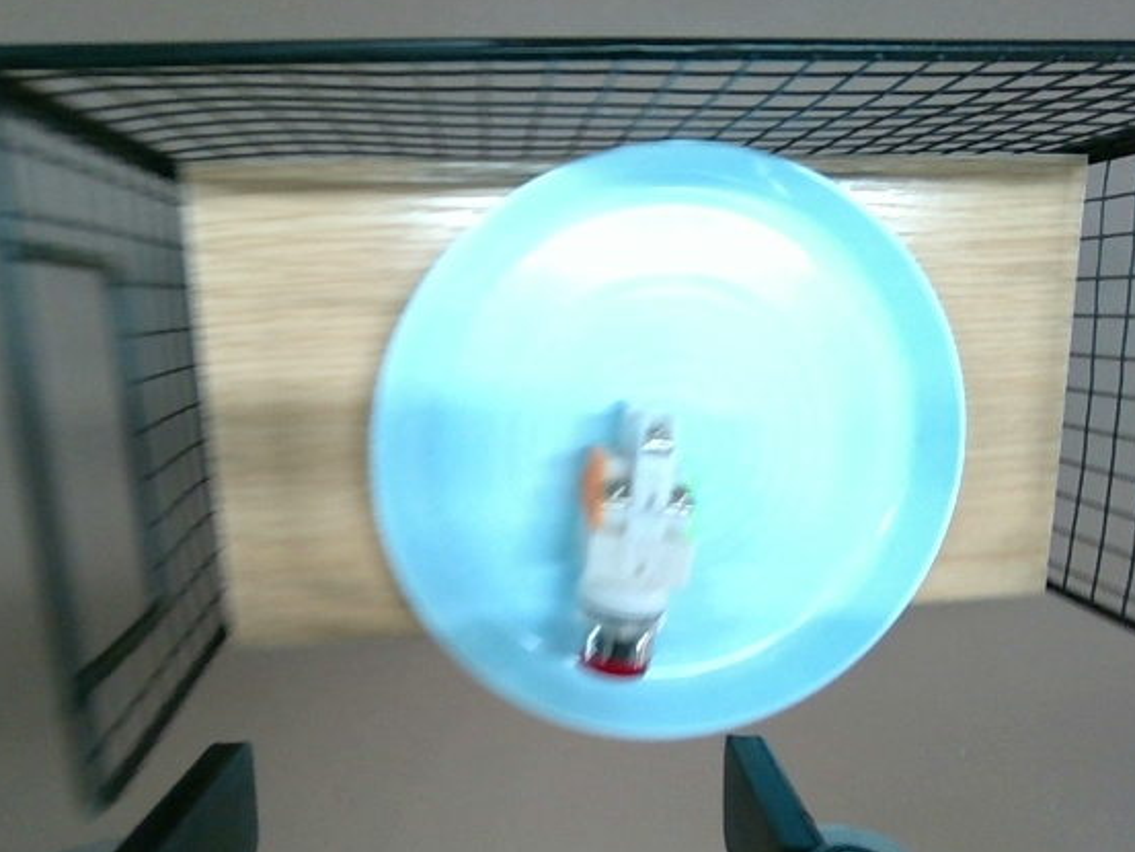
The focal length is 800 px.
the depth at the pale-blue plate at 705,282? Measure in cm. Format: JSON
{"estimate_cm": 24.2}
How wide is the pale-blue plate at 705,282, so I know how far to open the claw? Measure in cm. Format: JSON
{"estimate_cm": 18.5}
